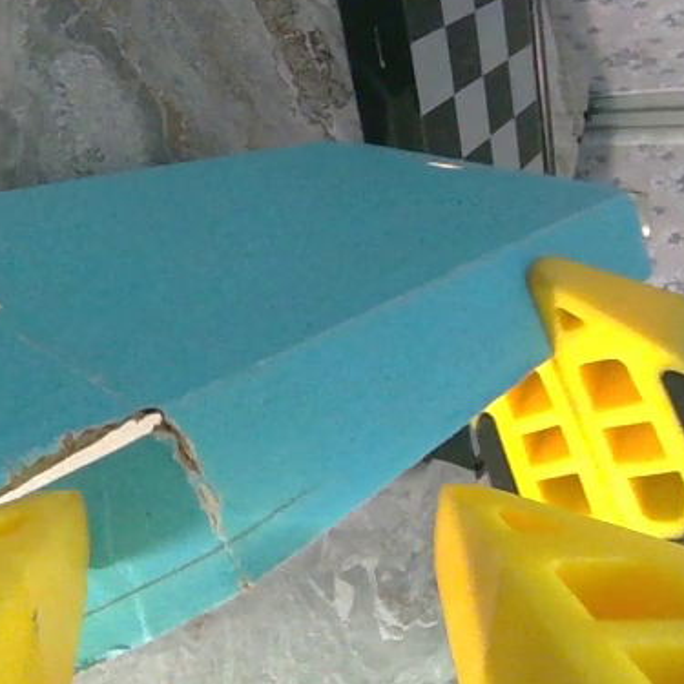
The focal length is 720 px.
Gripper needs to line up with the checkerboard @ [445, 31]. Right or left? right
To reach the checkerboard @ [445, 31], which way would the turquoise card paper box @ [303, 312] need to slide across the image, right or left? right
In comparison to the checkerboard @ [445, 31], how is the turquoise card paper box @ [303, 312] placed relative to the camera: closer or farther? closer
